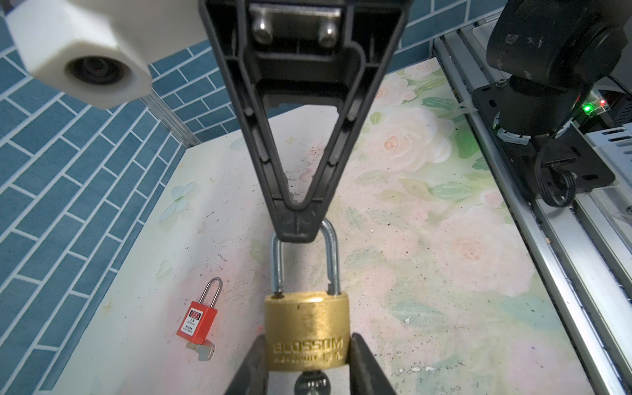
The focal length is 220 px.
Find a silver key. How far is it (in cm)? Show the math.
Position in the image: (309, 381)
Opposite edges: (295, 382), (329, 382)
Apparent size = 329 - 295 = 34 px
Physical size ≈ 1.4 cm
Distance from the camera = focal length × physical size / apparent size = 220 × 1.4 / 34 = 9.1 cm
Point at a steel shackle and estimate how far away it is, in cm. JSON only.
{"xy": [333, 260], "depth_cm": 9.4}
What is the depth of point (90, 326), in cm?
43.5
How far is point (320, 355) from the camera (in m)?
0.086
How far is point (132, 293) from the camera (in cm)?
43.8
